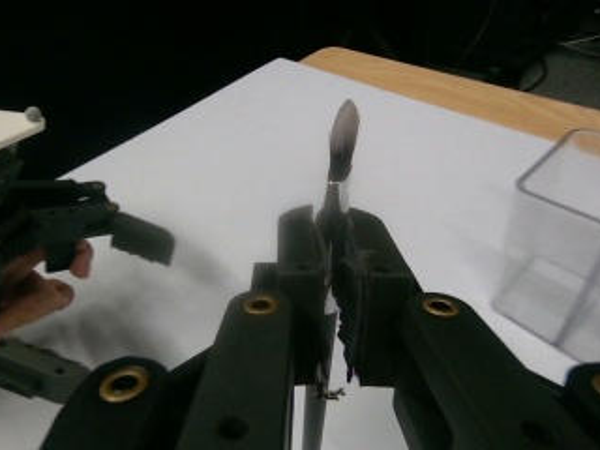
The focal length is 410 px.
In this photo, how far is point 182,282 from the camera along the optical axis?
0.33 meters

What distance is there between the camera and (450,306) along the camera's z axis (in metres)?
0.07

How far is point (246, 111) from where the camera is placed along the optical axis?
1.656 ft

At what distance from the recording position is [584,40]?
167.3 cm

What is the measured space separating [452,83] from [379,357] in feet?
1.64

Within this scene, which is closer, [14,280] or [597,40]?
[14,280]

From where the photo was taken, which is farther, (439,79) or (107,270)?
(439,79)

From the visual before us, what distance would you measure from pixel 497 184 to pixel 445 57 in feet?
4.75

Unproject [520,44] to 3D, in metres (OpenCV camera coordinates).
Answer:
(0.784, -0.646, 1.470)

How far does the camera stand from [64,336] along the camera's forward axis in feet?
1.01

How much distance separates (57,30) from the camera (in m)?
0.73

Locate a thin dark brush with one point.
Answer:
(344,132)

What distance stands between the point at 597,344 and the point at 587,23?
2074 mm

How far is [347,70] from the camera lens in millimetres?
577

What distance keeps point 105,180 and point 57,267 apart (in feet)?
0.77

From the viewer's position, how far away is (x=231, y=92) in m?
0.55

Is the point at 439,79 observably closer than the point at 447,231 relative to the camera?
No

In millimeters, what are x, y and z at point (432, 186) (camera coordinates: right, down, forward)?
(113, -33, 353)
